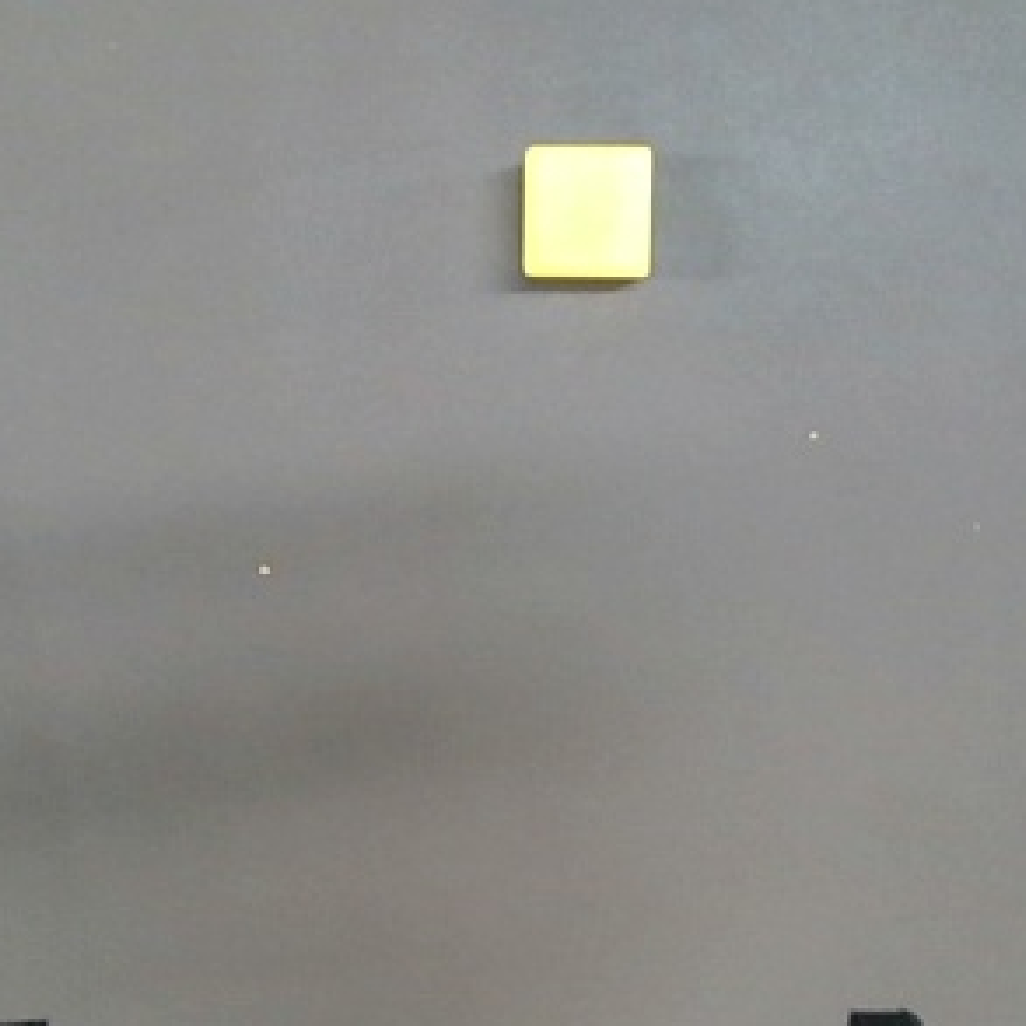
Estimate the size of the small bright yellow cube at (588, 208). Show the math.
Actual span: about 5.1 cm
Edge pixels: (588, 145), (588, 278)
Apparent span = 278 - 145 = 133 px
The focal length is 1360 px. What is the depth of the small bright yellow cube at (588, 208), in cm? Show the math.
Distance from the camera = focal length * actual span / apparent span = 1360 * 5.1 / 133 = 52.2 cm
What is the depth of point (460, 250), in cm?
57.3
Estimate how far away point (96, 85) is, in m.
0.565
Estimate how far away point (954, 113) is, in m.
0.556
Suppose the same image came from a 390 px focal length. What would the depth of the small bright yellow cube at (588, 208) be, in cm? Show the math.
Distance from the camera = focal length * actual span / apparent span = 390 * 5.1 / 133 = 15.0 cm
